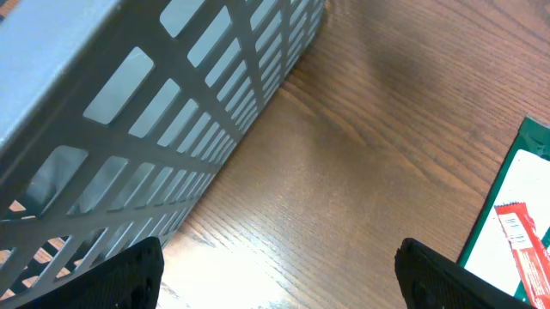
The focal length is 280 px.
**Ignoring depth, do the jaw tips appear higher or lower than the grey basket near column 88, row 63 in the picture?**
lower

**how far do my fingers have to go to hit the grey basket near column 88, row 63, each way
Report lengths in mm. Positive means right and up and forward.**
[-55, 60, 15]

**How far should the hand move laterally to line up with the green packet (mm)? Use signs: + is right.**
255

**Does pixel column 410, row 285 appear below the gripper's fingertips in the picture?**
yes

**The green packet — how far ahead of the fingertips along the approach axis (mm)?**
176

